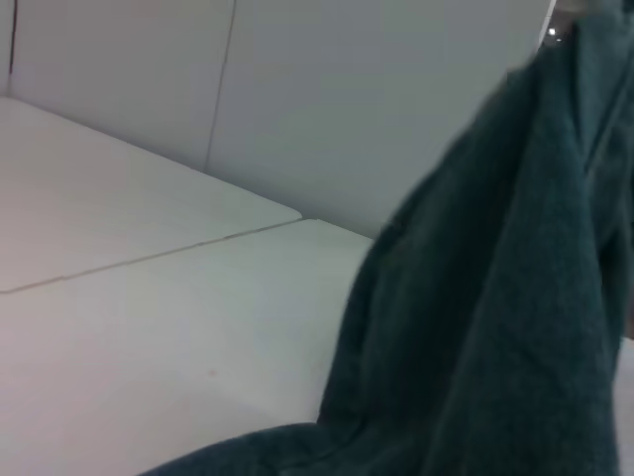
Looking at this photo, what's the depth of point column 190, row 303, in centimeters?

It's roughly 45.2 centimeters from the lens.

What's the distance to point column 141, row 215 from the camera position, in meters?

0.612 meters, roughly.

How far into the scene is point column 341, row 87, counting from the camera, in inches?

Approximately 29.9 inches.

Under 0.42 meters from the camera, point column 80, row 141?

no

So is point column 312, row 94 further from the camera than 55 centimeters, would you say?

yes

